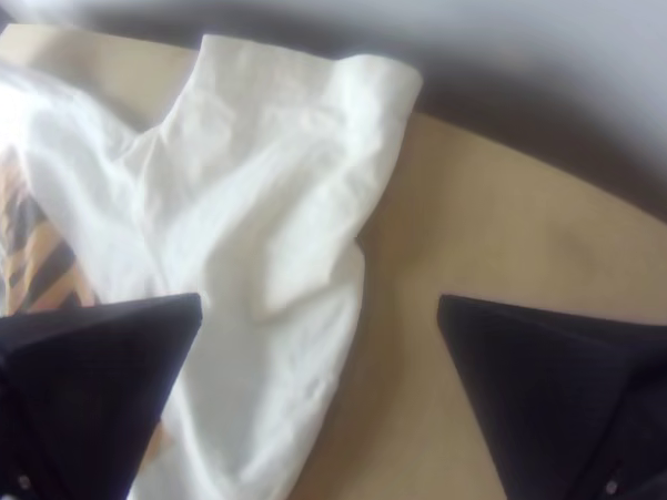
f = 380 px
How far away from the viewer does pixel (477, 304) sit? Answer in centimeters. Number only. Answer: 8.9
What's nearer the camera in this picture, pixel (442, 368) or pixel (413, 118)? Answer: pixel (442, 368)
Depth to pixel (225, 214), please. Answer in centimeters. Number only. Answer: 19.1
